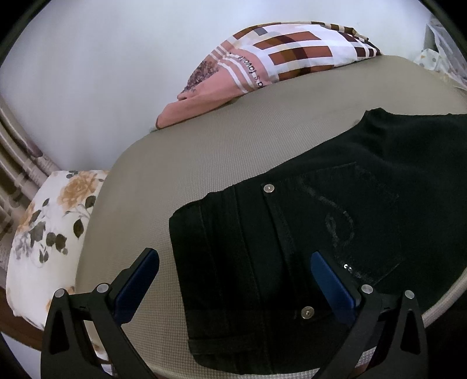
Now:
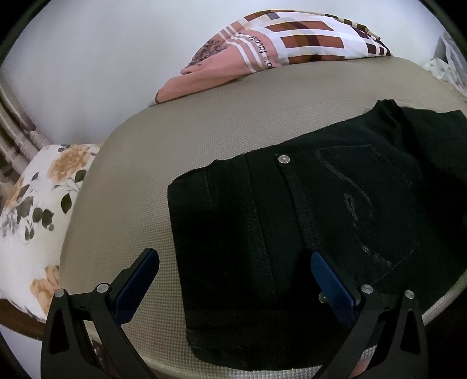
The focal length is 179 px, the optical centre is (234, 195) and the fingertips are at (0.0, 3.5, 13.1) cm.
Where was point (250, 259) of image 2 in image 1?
[240, 282]
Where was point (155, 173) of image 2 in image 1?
[158, 202]
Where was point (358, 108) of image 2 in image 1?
[346, 122]
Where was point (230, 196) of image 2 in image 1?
[221, 227]
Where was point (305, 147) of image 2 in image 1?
[289, 174]
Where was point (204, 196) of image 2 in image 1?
[199, 229]
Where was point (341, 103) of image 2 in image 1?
[329, 119]
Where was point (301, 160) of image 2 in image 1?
[284, 188]
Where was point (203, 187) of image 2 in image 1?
[198, 221]
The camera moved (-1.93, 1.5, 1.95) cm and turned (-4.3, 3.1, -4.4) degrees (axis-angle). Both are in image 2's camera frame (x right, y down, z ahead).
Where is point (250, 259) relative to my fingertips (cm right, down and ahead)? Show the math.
In image 1: (240, 282)
Lens distortion: small
With the camera's turn undone = (240, 282) rotated by (4.3, -3.1, 4.4) degrees = (224, 266)
Shift in x = 224 - 250 = -26 px
Pixels from centre = 224 - 234 = -10 px
Depth = (focal length * move right - pixels from centre * move ahead) / shift = (179 * (-1.93) - (-10) * 1.95) / (-26) = (-345.47 - (-19.5)) / (-26) = -325.97 / (-26) = 12.5 cm
Right of the camera ≈ 1.2 cm
Down from the camera ≈ 4.7 cm
Offset = (right, down, depth) - fingertips = (1.2, 4.7, 12.5) - (0.0, 3.5, 13.1) = (1.2, 1.2, -0.6) cm
If I closed now, would that point be between the fingertips? maybe
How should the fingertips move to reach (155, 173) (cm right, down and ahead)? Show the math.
In image 1: (158, 202)
Lens distortion: small
With the camera's turn undone = (158, 202) rotated by (4.3, -3.1, 4.4) degrees = (146, 182)
Shift in x = 146 - 155 = -9 px, too small to triangulate
Estimated depth ≈ 26.7 cm
Right of the camera ≈ -12.8 cm
Down from the camera ≈ -3.6 cm
Offset = (right, down, depth) - fingertips = (-12.8, -3.6, 26.7) - (0.0, 3.5, 13.1) = (-12.8, -7.1, 13.6) cm
If I closed now, would that point be between the fingertips? no
